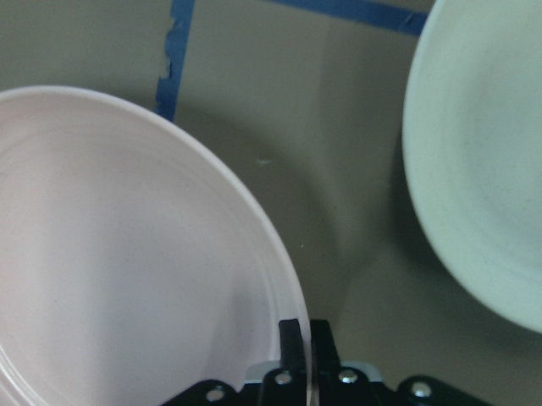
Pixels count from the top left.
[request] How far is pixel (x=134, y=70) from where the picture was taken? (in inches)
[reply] 8.2 in
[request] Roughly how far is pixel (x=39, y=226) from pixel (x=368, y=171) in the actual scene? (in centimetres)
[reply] 16.4 cm
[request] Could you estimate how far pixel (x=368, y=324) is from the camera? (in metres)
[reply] 0.225 m
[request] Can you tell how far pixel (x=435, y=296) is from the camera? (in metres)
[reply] 0.218 m
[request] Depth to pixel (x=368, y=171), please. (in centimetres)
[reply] 20.9 cm
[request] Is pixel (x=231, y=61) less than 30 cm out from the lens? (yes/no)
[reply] yes
